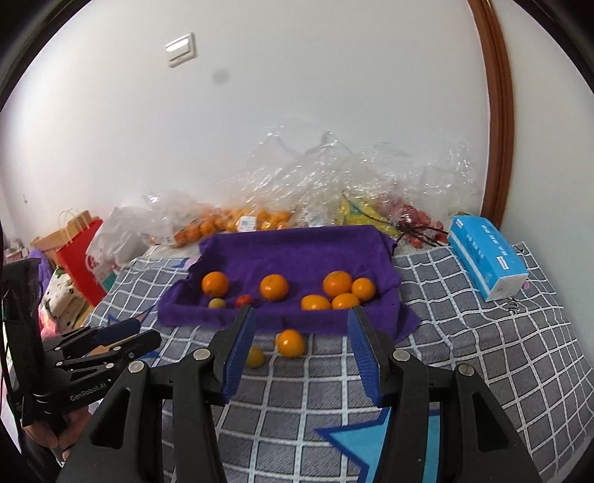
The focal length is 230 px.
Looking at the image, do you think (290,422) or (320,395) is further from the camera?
(320,395)

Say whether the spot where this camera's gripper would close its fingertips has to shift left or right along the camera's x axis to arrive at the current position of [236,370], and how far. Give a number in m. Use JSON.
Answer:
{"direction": "left", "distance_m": 0.026}

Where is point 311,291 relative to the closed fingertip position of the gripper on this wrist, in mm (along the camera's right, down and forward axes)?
(14, 22, 212)

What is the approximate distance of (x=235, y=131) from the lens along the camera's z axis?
0.48 metres

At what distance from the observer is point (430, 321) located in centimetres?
26.1

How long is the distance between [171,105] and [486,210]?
35.92 inches

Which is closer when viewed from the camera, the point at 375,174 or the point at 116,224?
the point at 375,174

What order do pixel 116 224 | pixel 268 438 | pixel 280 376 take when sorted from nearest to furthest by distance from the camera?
pixel 268 438 < pixel 280 376 < pixel 116 224

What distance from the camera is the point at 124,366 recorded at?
0.388ft

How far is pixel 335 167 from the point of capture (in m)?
0.44

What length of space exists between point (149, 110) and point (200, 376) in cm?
69.9

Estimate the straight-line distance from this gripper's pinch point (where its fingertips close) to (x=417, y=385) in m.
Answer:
0.08

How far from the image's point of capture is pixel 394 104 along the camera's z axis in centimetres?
40.9

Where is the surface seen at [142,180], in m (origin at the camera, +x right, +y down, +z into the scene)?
(-0.502, -0.229, 0.567)

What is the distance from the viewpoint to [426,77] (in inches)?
13.87

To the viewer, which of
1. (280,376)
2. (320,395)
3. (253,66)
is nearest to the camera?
(320,395)

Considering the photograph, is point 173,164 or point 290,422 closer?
point 290,422

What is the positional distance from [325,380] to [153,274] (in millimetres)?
407

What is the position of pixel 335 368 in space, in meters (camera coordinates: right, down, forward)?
(0.038, 0.129, 0.231)

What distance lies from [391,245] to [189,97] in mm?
584

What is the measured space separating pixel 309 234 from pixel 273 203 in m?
0.13

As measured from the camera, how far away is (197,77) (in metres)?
0.40

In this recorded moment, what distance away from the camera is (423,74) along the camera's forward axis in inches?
13.78

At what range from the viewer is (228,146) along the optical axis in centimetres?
50.7

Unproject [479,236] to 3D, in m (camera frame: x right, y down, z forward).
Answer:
(0.288, -0.026, 0.287)

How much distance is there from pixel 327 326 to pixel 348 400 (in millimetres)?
97

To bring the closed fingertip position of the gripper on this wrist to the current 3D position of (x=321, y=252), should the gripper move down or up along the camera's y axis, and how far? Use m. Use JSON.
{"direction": "up", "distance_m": 0.037}
